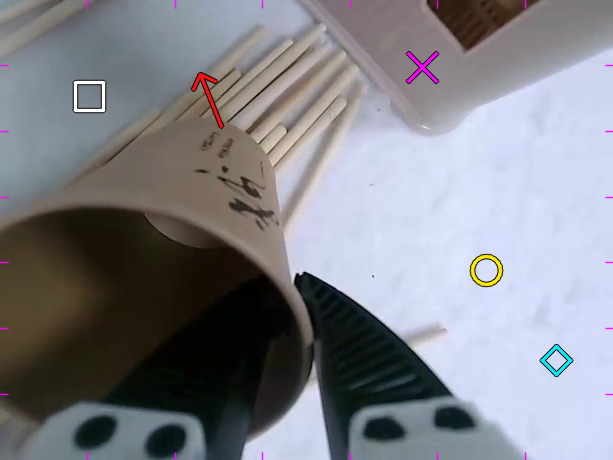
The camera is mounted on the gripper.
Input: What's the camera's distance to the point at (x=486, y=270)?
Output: around 20.5 centimetres
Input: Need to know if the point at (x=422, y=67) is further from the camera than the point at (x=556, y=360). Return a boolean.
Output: false
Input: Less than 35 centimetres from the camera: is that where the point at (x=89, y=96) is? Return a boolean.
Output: true
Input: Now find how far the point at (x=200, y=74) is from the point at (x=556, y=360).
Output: around 21.3 centimetres
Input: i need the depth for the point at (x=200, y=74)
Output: around 17.8 centimetres
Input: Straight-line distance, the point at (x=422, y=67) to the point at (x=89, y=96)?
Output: around 13.0 centimetres
